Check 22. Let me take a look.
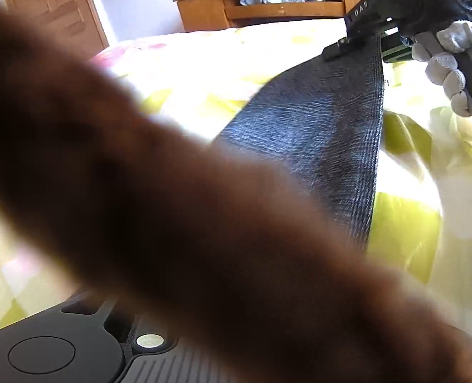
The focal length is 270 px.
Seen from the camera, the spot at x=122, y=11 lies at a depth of 215 cm.
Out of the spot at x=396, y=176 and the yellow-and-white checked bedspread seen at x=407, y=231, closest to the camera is the yellow-and-white checked bedspread seen at x=407, y=231.
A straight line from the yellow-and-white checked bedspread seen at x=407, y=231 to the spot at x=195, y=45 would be 66 cm long.
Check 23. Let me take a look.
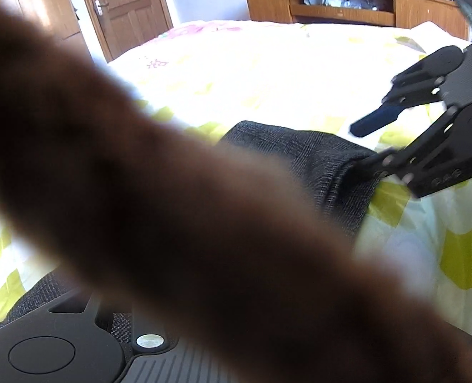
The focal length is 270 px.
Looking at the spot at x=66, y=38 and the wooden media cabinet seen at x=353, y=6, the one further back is the spot at x=66, y=38.
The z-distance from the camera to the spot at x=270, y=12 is 139 cm.
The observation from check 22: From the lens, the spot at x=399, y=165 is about 19 cm away.
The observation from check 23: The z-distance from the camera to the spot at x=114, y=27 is 225 cm.
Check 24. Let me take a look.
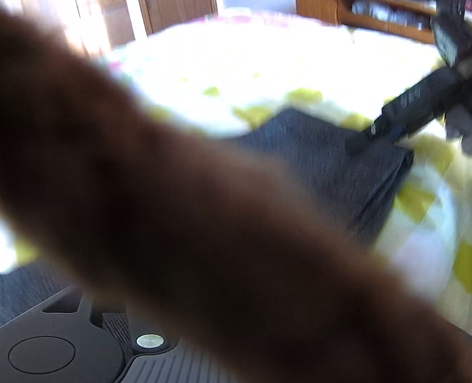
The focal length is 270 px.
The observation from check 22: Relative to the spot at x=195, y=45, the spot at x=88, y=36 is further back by 161 cm.
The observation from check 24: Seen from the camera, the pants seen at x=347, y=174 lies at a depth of 24 cm.
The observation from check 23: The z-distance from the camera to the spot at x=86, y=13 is 195 cm.
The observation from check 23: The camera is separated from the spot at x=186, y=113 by 39 cm.
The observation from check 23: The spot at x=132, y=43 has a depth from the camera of 248 cm.
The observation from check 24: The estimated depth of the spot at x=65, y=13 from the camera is 140 cm.
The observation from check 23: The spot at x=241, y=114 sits 36 cm from the camera.
